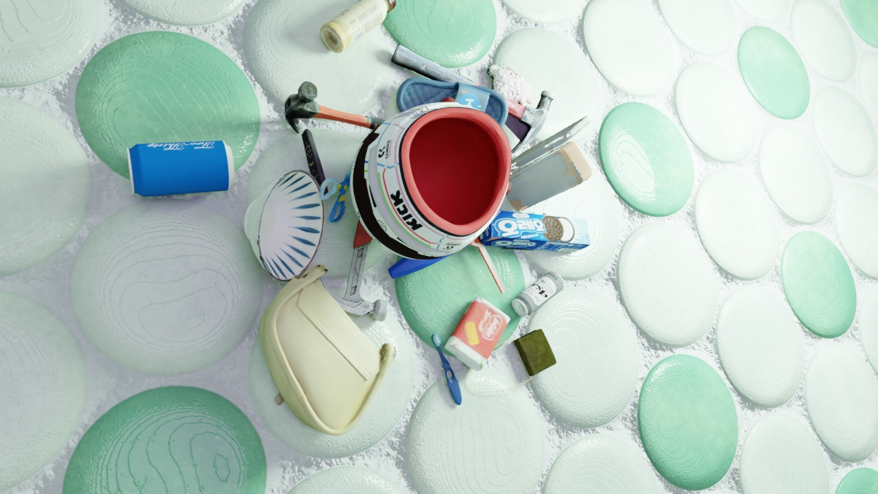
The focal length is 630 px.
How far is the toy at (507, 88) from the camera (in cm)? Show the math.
Opposite edges: (488, 69), (532, 100)
Actual size across the line of sight ≈ 11.0 cm
Apparent size = √((532 - 488)² + (100 - 69)²) = 54 px
Depth = focal length · actual size / apparent size = 630 · 11.0 / 54 = 128.3 cm
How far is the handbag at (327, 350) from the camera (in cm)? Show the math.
Opposite edges: (273, 299), (366, 407)
Actual size across the line of sight ≈ 22.3 cm
Apparent size = √((366 - 273)² + (407 - 299)²) = 143 px
Depth = focal length · actual size / apparent size = 630 · 22.3 / 143 = 98.2 cm
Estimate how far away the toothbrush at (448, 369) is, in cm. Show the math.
Opposite edges: (435, 334), (460, 404)
Actual size across the line of sight ≈ 13.1 cm
Apparent size = √((460 - 435)² + (404 - 334)²) = 74 px
Depth = focal length · actual size / apparent size = 630 · 13.1 / 74 = 111.5 cm
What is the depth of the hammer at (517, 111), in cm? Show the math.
Opposite edges: (390, 60), (547, 110)
Actual size across the line of sight ≈ 32.2 cm
Apparent size = √((547 - 390)² + (110 - 60)²) = 165 px
Depth = focal length · actual size / apparent size = 630 · 32.2 / 165 = 122.9 cm
